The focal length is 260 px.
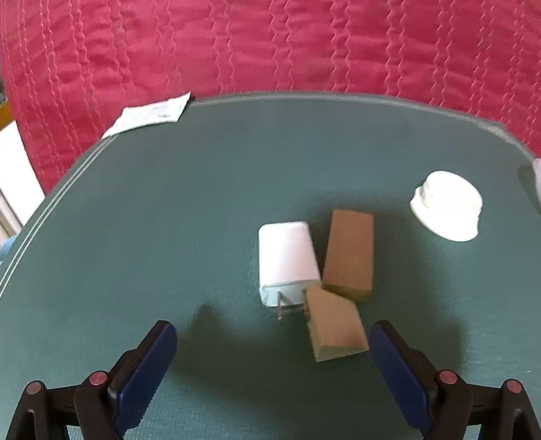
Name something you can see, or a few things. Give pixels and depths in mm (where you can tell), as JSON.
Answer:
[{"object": "red quilted bed", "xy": [273, 22]}, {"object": "green table", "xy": [146, 222], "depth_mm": 194}, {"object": "paper slip", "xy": [150, 113], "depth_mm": 387}, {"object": "white plug adapter", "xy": [286, 259], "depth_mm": 133}]

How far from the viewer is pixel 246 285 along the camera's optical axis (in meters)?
0.146

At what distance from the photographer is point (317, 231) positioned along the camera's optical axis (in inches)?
6.87

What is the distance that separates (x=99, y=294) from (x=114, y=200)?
0.111m

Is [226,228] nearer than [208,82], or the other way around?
[226,228]

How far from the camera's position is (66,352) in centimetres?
11.3

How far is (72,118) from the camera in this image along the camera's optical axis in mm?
447

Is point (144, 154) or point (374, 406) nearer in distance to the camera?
point (374, 406)

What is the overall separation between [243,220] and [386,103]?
13.58 inches

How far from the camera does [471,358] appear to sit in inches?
3.83

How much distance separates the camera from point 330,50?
1.232ft

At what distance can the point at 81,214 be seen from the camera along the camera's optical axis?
0.215 m

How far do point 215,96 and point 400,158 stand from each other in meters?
0.332

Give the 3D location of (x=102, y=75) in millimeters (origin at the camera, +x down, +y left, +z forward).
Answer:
(-306, 339, 393)

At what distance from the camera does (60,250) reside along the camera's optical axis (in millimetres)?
180

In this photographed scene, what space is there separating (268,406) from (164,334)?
0.057 metres

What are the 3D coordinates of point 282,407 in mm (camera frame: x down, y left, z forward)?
(83, -5, 95)

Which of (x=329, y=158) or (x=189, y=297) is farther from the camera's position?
(x=329, y=158)
